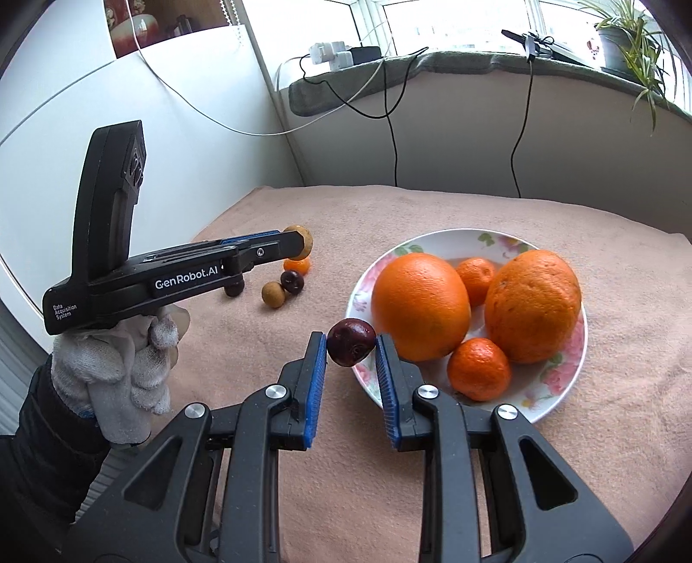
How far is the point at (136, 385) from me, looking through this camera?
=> 11.5 centimeters
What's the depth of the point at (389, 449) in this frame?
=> 13.9 centimeters
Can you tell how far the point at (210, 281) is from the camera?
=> 11.8 centimeters
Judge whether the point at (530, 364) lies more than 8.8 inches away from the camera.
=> No
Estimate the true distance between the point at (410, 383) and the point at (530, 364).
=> 11.2 centimeters
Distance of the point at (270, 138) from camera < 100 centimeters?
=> Yes
